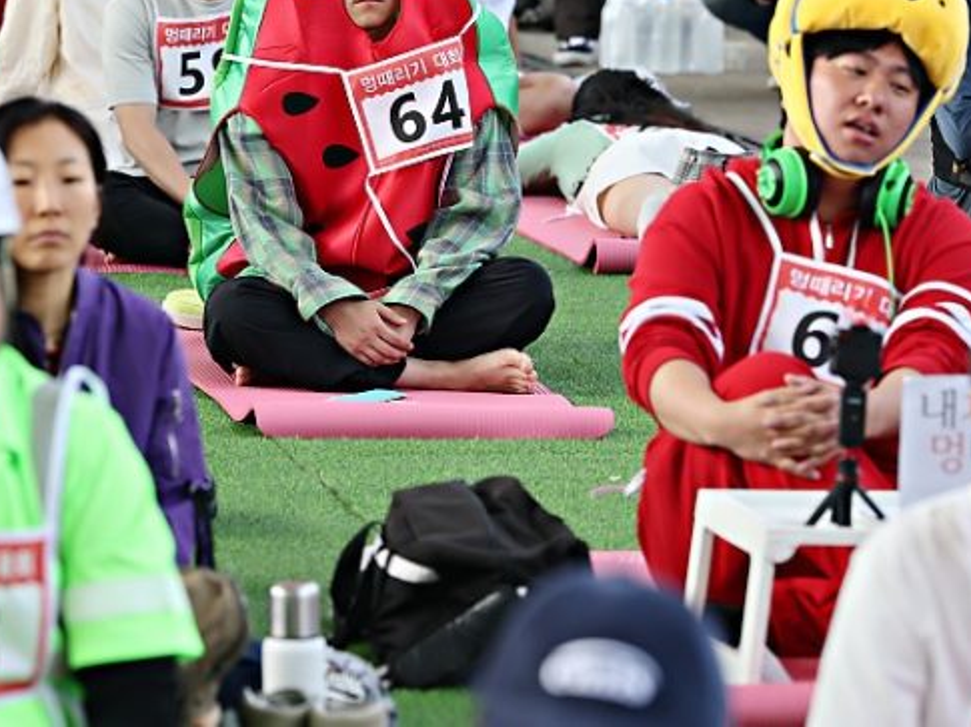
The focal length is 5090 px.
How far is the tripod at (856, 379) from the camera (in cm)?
674.0
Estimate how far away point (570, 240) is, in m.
13.50
